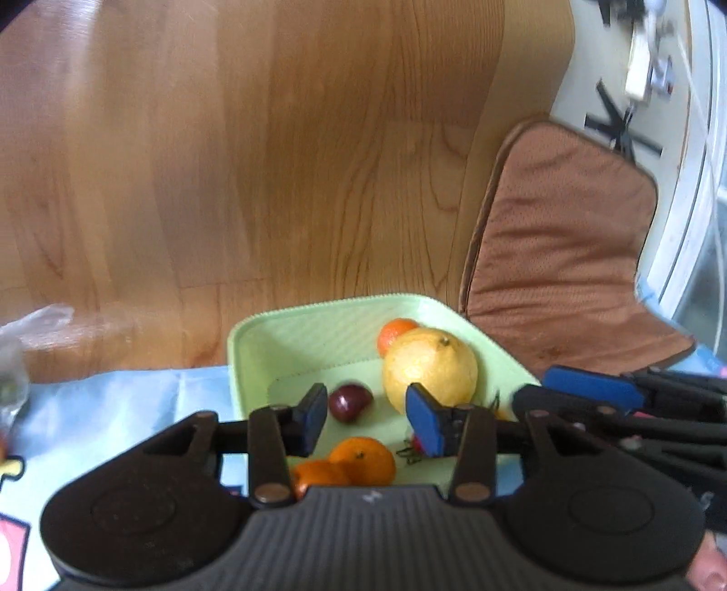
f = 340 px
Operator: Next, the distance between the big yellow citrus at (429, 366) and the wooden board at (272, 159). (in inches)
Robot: ~7.4 inches
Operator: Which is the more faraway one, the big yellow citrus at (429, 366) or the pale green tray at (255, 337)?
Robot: My answer is the pale green tray.
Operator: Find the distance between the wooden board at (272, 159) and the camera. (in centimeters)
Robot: Looks like 23.1 centimeters.
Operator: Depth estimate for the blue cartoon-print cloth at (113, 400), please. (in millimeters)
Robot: Around 204 millimeters.
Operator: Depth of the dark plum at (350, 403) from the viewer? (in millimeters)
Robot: 217 millimeters.
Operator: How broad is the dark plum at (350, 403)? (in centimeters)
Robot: Probably around 3.0 centimeters.
